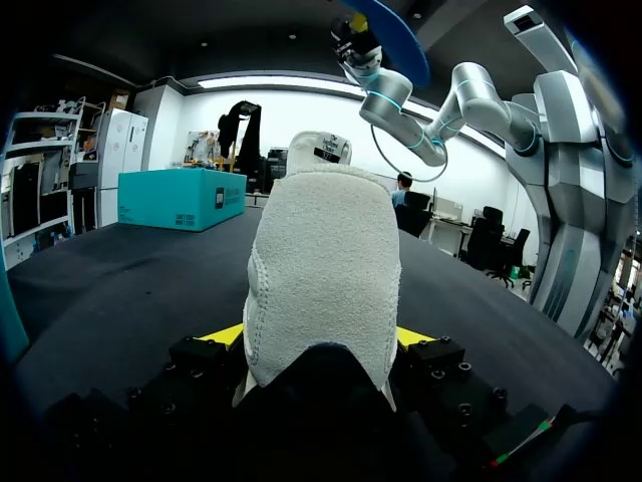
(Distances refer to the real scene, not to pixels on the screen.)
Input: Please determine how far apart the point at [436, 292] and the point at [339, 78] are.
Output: 322 cm.
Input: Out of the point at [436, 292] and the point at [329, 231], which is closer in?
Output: The point at [329, 231].
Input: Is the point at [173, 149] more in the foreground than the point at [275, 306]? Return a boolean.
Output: False
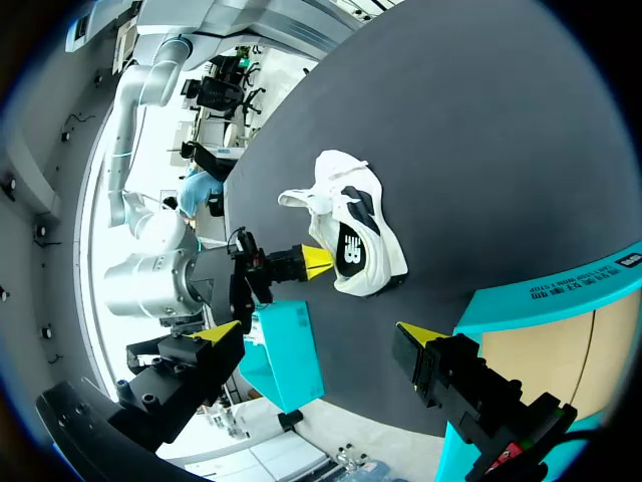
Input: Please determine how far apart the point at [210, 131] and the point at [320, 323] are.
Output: 430 cm.
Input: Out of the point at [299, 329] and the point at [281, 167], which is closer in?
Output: The point at [299, 329].
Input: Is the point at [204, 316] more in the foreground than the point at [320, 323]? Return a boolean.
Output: False
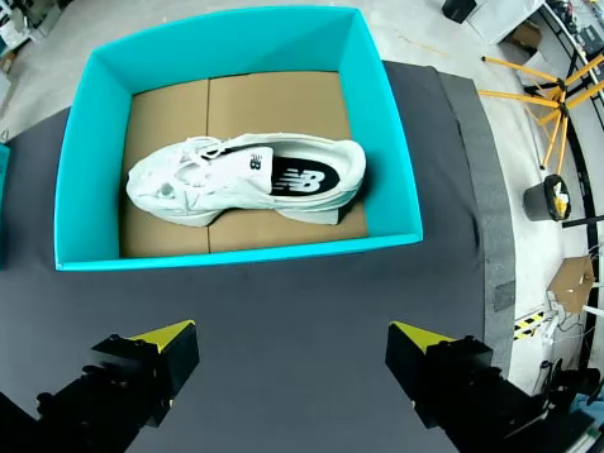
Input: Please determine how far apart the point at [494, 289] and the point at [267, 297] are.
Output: 38 cm.
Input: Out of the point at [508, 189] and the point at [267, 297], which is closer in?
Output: The point at [267, 297].
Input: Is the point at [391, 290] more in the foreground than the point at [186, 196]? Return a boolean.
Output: False
